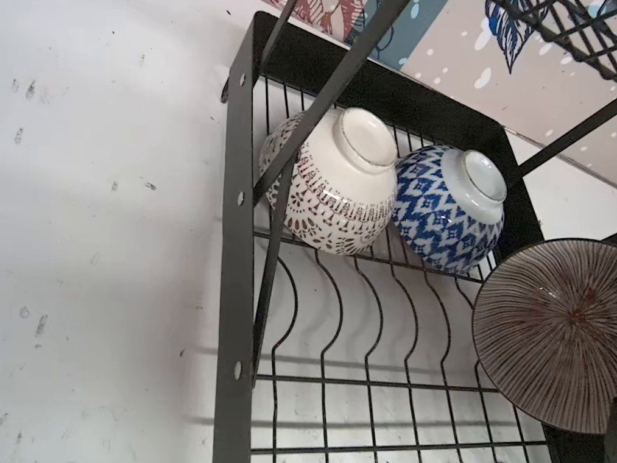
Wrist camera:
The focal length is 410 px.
Question: How far does the camera sit from pixel [358, 320]? Answer in a sentence.
Answer: The camera sees pixel [358, 320] at a depth of 0.320 m.

Question: At what distance from the camera does pixel [161, 276] appear? Answer in a sentence.
Answer: The distance from the camera to pixel [161, 276] is 0.259 m.

Question: closest to cam between pixel [419, 401] and pixel [137, 359]? Answer in a sentence.
Answer: Pixel [419, 401] and pixel [137, 359] differ in depth, and the closer of them is pixel [137, 359].

Question: How far does pixel [92, 325] lie from the point of view of this shot? Answer in a sentence.
Answer: The camera sees pixel [92, 325] at a depth of 0.226 m.

Question: Work out how far pixel [564, 186] is from pixel [137, 359]. Answer in a sentence.
Answer: Pixel [564, 186] and pixel [137, 359] sit about 0.618 m from each other.

Question: closer one? pixel [519, 259] / pixel [564, 186]
Answer in a sentence.
Answer: In the depth comparison of pixel [519, 259] and pixel [564, 186], the closer one is pixel [519, 259].

